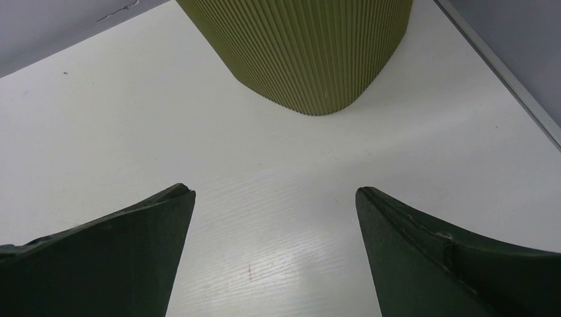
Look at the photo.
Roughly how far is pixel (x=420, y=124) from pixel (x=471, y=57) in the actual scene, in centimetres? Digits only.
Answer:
9.9
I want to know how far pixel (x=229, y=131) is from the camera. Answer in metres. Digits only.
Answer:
0.351
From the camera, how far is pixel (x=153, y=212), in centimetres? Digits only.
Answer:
10.3
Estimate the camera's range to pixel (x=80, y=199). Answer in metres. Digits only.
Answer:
0.369
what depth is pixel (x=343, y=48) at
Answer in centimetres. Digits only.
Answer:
23.9
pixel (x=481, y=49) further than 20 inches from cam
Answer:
no
